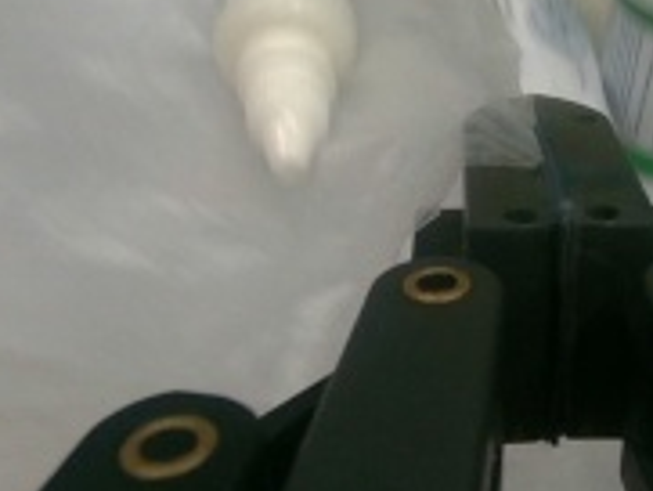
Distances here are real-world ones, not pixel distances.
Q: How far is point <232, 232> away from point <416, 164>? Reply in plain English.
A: roughly 41 mm
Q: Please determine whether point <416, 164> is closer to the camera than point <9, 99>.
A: Yes
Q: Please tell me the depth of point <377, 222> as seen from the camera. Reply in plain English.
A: Around 165 mm.
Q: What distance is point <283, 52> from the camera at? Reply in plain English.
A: Point <283, 52> sits about 169 mm away.
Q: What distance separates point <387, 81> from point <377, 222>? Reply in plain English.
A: Straight line: 41 mm.
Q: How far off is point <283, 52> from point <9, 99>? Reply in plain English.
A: ~70 mm
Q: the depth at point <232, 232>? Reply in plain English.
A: Approximately 168 mm.
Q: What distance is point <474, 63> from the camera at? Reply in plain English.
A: About 187 mm from the camera.
